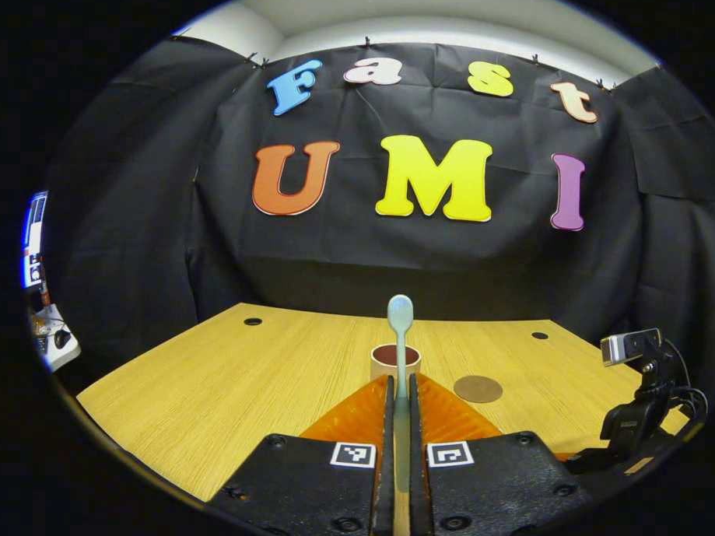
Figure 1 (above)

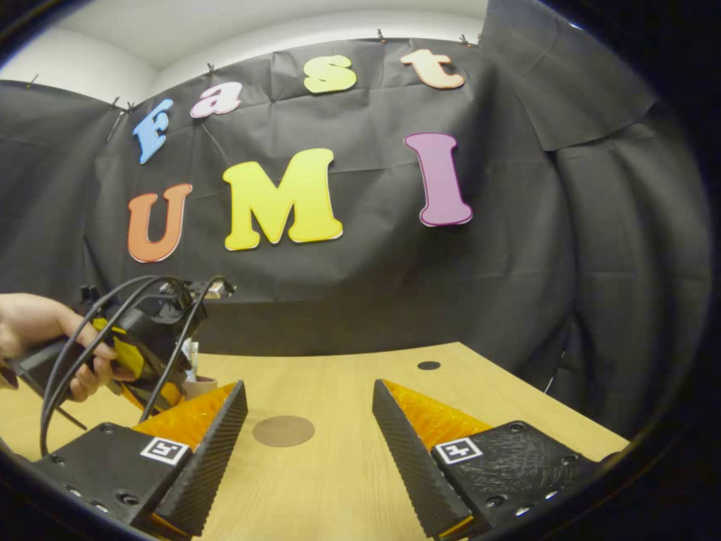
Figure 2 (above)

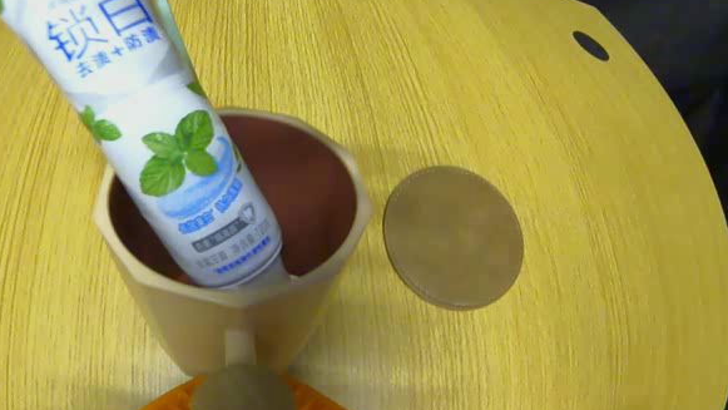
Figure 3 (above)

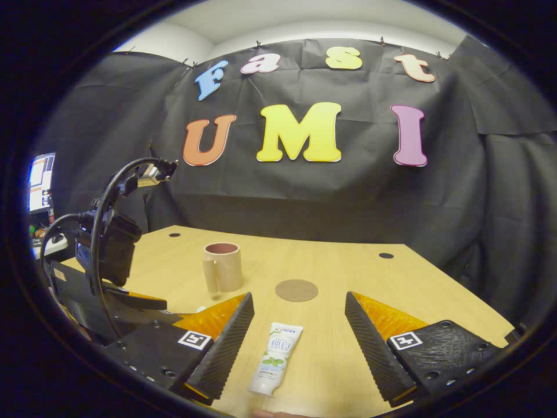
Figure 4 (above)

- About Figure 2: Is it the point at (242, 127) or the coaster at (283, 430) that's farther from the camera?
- the point at (242, 127)
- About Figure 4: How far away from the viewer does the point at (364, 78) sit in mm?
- 626 millimetres
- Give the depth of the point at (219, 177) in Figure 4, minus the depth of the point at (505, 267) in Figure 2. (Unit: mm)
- 167 millimetres
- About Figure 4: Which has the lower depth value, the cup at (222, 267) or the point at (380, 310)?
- the point at (380, 310)
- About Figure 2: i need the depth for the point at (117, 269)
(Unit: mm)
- 710 millimetres
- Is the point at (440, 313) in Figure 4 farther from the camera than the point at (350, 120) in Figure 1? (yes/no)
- no
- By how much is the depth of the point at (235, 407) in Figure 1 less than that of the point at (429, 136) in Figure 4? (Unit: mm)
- 243 millimetres
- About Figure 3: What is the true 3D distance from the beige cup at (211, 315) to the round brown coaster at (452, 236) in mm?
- 180 millimetres
